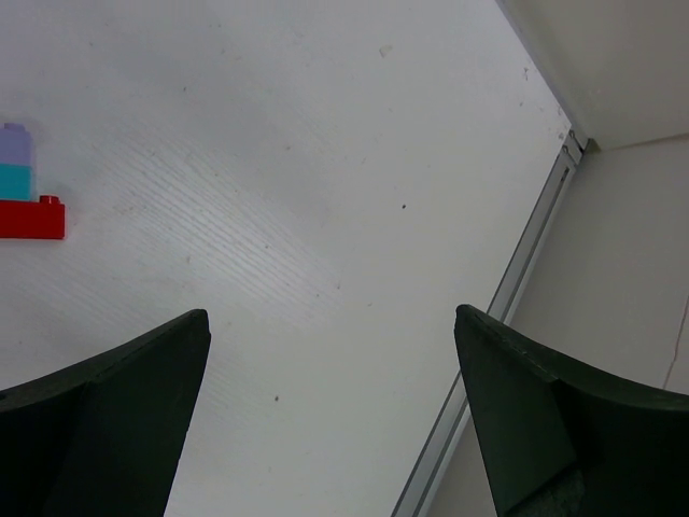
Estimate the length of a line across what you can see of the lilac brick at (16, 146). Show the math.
Real size: about 2.2 cm
Edge pixels: (16, 124), (16, 164)
Size in pixels = 164 - 124 = 40 px
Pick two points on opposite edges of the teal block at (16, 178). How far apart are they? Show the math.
Real size: about 1.9 cm
Edge pixels: (16, 165), (16, 199)
Size in pixels = 199 - 165 = 34 px
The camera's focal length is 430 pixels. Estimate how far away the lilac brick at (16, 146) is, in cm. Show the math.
Depth = focal length * real size / size in pixels = 430 * 2.2 / 40 = 23.7 cm
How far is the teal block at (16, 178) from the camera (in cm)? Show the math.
Depth = focal length * real size / size in pixels = 430 * 1.9 / 34 = 24.0 cm
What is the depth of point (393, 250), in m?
0.41
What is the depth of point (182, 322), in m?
0.13
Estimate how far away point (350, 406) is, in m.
0.38
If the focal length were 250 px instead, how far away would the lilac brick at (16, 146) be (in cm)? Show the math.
Depth = focal length * real size / size in pixels = 250 * 2.2 / 40 = 13.8 cm
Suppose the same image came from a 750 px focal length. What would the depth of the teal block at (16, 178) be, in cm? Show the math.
Depth = focal length * real size / size in pixels = 750 * 1.9 / 34 = 41.9 cm
